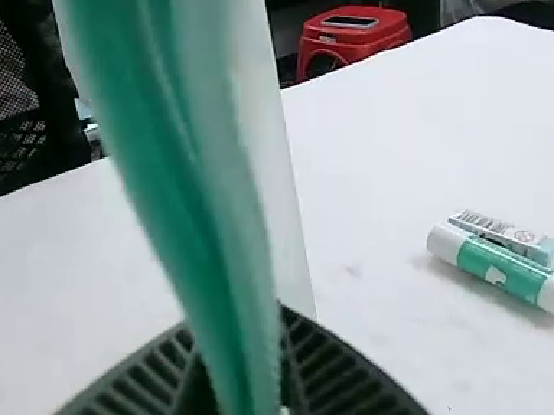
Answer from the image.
What distance separates the spot at pixel 447,294 from the camera? Round it.

35 centimeters

Give me the direct distance from the spot at pixel 149,164 to the spot at pixel 25,167. Round it.

62 centimeters

How much distance separates the camera from the spot at pixel 388,185? Round it.

46 centimeters

What is the distance between the camera and the spot at pixel 31,300? Round it.

38 centimeters

Find the distance between the spot at pixel 10,77 and the spot at pixel 388,185. Round it.

38 centimeters

At what distance from the camera does the spot at pixel 10,77 appear? Round it.

62 centimeters

